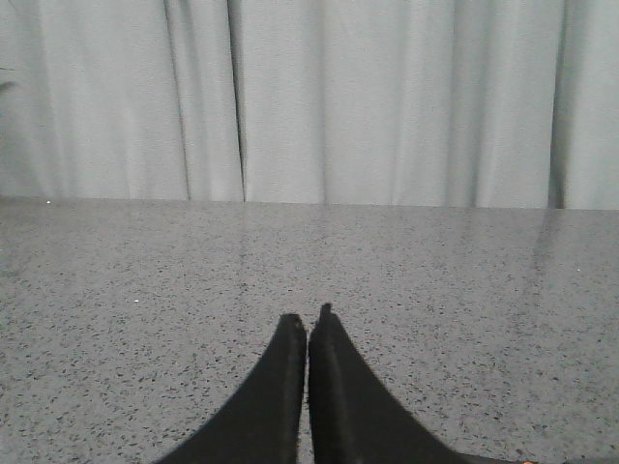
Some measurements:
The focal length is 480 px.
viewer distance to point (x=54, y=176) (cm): 61.5
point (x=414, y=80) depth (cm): 56.3
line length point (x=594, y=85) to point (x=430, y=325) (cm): 42.8
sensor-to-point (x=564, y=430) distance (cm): 24.4
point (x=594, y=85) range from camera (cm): 58.5
